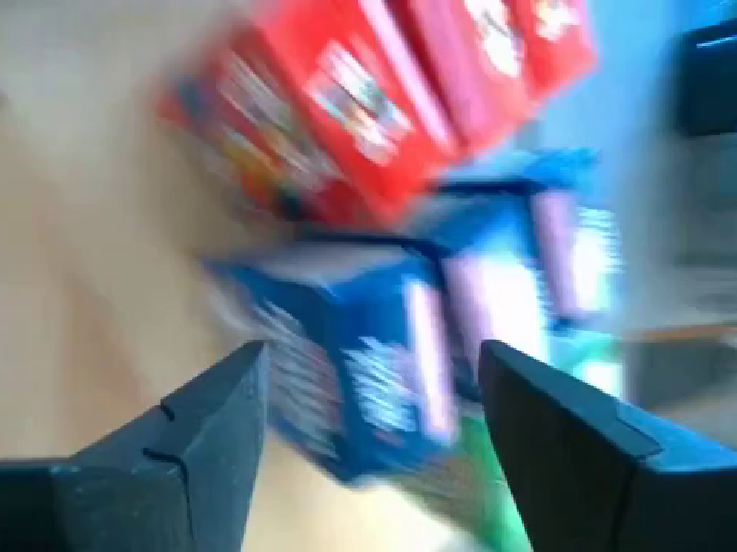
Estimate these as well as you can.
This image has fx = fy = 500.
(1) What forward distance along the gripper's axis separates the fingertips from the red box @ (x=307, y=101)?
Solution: About 2.1in along the axis.
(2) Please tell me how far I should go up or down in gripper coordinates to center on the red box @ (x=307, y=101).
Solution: It's 2.1in up.
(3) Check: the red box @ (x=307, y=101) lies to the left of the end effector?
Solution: Yes.
